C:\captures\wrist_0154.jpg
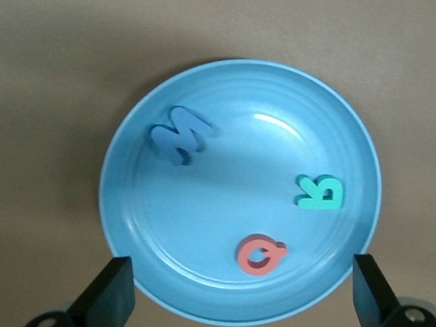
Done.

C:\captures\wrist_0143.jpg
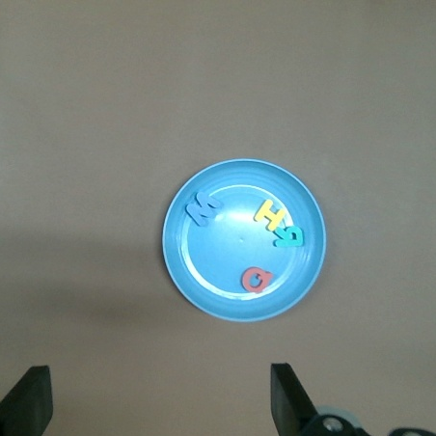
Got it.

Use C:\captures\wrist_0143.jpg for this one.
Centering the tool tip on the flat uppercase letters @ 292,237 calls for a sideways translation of 14.8 centimetres right.
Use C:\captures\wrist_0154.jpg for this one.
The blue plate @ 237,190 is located 11.9 centimetres from the end effector's fingertips.
